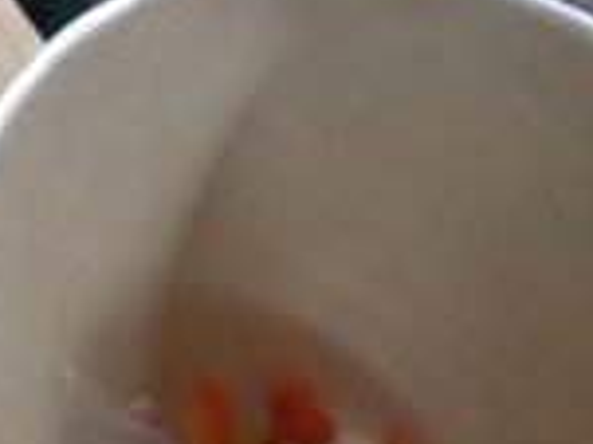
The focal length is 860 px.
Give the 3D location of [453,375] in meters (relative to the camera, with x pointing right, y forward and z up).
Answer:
(0.025, 0.139, -0.025)

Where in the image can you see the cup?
(504, 237)

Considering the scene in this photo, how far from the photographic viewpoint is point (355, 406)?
0.507ft

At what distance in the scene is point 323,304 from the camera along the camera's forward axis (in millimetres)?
144

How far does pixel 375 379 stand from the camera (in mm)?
151

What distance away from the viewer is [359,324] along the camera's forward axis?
5.73 inches

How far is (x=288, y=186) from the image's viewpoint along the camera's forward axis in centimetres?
12.7

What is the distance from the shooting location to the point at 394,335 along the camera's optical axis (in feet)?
0.472

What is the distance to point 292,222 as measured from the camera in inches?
5.22

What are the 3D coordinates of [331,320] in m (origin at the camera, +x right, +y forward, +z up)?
(0.006, 0.147, -0.017)

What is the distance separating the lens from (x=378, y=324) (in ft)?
0.472
